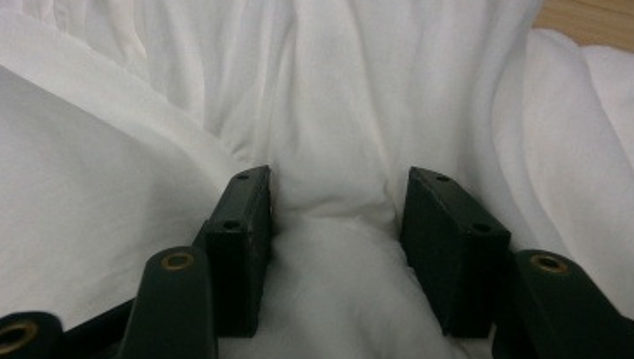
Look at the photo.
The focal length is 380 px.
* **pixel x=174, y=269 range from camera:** 7 cm.
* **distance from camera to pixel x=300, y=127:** 12 cm.
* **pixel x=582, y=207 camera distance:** 10 cm.
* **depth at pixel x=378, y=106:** 12 cm.
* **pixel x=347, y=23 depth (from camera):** 13 cm.
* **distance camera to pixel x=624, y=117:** 14 cm.
